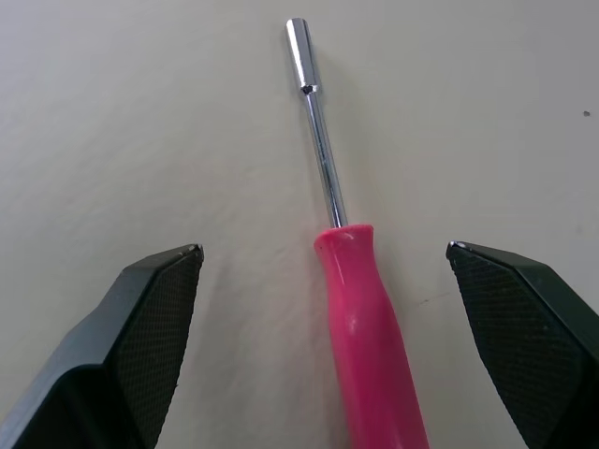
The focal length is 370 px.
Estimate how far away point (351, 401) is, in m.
0.108
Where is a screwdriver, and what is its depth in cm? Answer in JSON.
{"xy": [384, 416], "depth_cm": 10.3}
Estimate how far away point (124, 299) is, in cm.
6.5
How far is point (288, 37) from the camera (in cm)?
15.5
